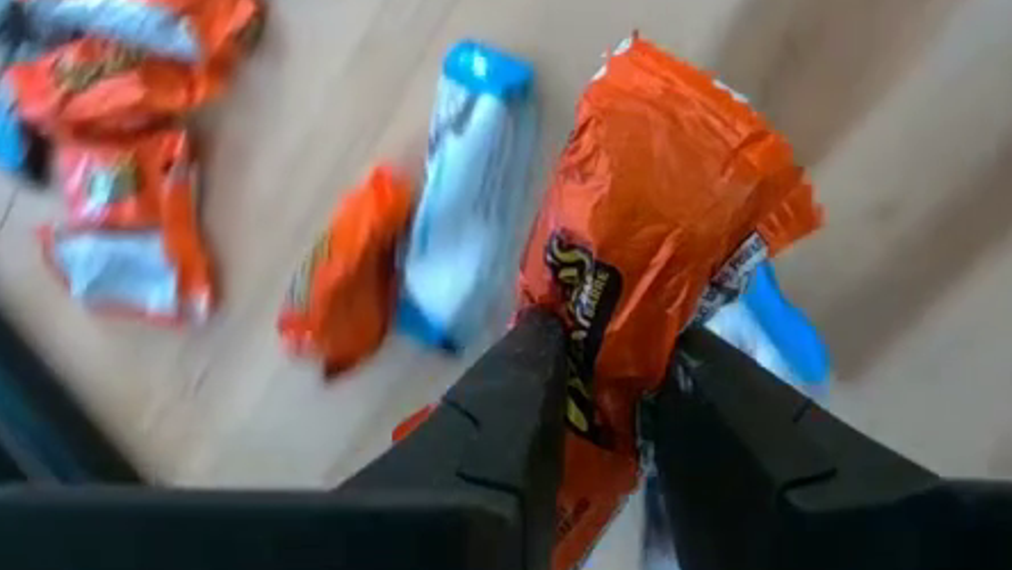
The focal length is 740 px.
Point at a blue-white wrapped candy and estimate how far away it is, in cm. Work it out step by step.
Pixel: (459, 188)
Endpoints: (446, 346), (505, 54)
Size in the image = sqrt((505 - 446)**2 + (346 - 54)**2) = 298 px
Actual size ~ 8.7 cm
Distance from the camera = focal length * actual size / size in the image = 740 * 8.7 / 298 = 21.6 cm
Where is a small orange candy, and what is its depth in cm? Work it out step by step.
Pixel: (347, 265)
Endpoints: (315, 249), (396, 287)
Size in the image = sqrt((396 - 315)**2 + (287 - 249)**2) = 89 px
Actual size ~ 2.6 cm
Distance from the camera = focal length * actual size / size in the image = 740 * 2.6 / 89 = 21.6 cm
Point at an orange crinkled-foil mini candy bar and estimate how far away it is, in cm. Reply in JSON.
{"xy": [659, 247], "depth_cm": 8.6}
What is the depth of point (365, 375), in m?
0.25
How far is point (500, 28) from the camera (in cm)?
21.4
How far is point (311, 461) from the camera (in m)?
0.27
